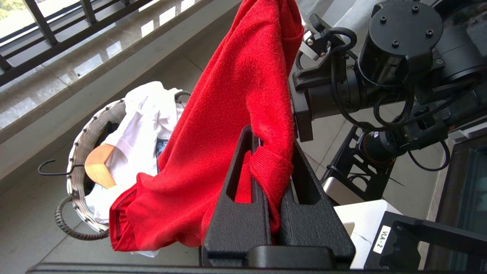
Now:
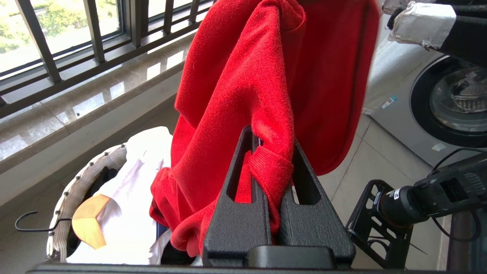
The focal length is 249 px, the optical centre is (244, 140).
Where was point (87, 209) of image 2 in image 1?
[96, 157]
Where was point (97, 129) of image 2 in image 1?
[100, 90]
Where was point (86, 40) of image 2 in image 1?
[76, 2]
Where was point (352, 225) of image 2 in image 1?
[335, 162]
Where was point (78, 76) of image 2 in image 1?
[73, 38]
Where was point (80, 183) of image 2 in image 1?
[88, 136]
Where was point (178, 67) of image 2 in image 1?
[170, 24]
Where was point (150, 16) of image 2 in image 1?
out of view
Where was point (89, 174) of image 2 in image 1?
[94, 127]
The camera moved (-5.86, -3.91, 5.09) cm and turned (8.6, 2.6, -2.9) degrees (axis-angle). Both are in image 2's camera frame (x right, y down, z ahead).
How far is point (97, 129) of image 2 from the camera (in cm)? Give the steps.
In image 1: (100, 90)
Lens distortion: small
Without the rotation = (100, 90) rotated by (-8.6, -2.6, 2.9) degrees = (90, 120)
Shift in y = 120 - 129 = -9 px, too small to triangulate
Estimated depth ≈ 81.4 cm
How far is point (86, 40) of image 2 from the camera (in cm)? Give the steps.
In image 1: (76, 2)
Lens distortion: small
Without the rotation = (76, 2) rotated by (-8.6, -2.6, 2.9) degrees = (78, 36)
Shift in x = 78 - 86 = -8 px, too small to triangulate
Estimated depth ≈ 74.1 cm
